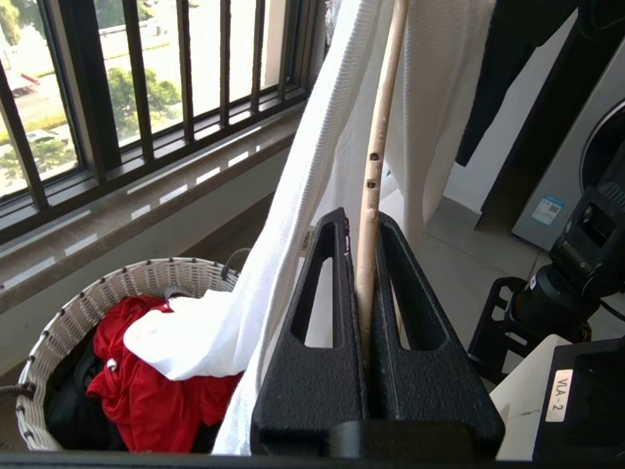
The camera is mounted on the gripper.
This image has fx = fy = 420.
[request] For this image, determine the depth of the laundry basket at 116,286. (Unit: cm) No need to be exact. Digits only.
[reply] 82
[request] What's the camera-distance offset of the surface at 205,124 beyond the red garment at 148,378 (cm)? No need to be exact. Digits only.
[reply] 68
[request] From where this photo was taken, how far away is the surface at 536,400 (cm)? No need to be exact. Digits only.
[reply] 28
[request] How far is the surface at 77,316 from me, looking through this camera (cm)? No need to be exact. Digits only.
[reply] 76
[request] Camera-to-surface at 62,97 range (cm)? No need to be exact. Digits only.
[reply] 94
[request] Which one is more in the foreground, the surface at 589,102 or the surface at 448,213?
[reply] surface at 589,102
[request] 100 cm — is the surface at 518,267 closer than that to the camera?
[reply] no
